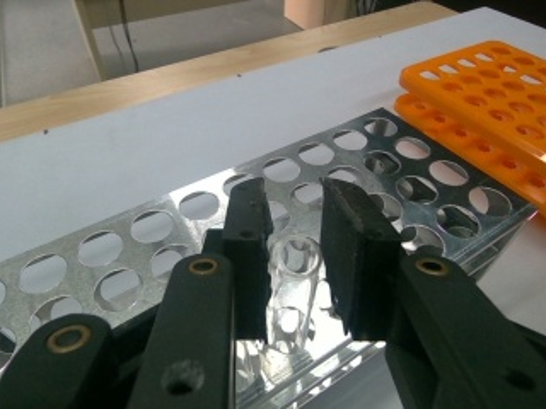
Query: What's the spatial distance between the metal rack at (106, 256) and the surface at (67, 28)? Round it. Tell me briefly.
Result: 101 inches or so.
Query: Tell me how far into the scene the surface at (231, 28) sits, measured from the camera. Round it. Tell me briefly.
Result: About 81 inches from the camera.
Query: Is the distance from the camera to the metal rack at (106, 256) greater than the distance to the surface at (67, 28)?
Result: no
Query: in the picture how much farther away the surface at (17, 144) is than the surface at (4, 339)
Round it. Tell me briefly.
Result: The surface at (17, 144) sits 7 inches further back.
Query: Kindly provide the distance between the surface at (231, 28) and the surface at (4, 339). Round it. Tell me briefly.
Result: About 86 inches apart.
Query: is the camera less than 200 inches away from the surface at (243, 34)
Result: yes
